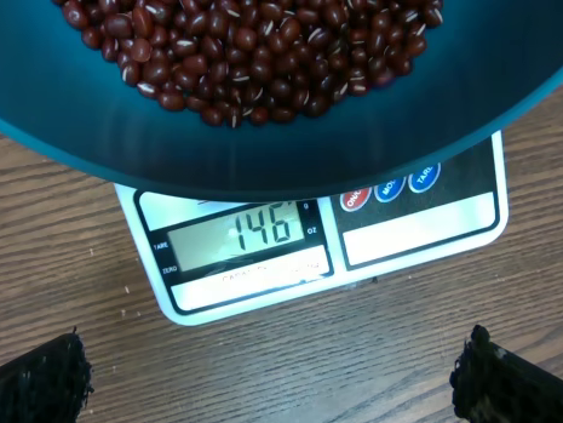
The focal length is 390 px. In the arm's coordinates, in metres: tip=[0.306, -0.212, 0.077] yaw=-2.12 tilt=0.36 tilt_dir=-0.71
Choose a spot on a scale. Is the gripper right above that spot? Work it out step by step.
Scale: pixel (237, 256)
Spot straight below the gripper: (269, 283)
Offset right in the picture ≈ -0.013 m
Offset up in the picture ≈ 0.012 m
Picture right, in the arm's axes = (cos(yaw), sin(yaw)) = (cos(-2.12), sin(-2.12)) = (-0.522, -0.853)
Picture up, in the arm's axes = (-sin(yaw), cos(yaw)) = (0.853, -0.522)
Move = offset right · picture right + offset up · picture up = -0.013 · (-0.522, -0.853) + 0.012 · (0.853, -0.522) = (0.017, 0.005) m
Target = tip + move = (0.306, -0.212) + (0.017, 0.005) = (0.323, -0.207) m
Distance to move = √(0.017² + 0.005²) = 0.018 m
Lined up (within 0.02 m)? 0.018 < 0.02, so yes
